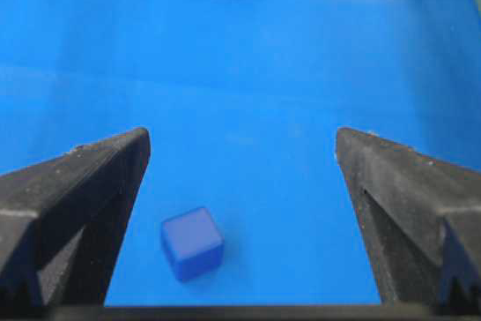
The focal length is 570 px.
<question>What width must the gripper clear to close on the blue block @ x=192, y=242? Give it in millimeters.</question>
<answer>47 mm</answer>
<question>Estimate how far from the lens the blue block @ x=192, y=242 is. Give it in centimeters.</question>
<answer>44.6 cm</answer>
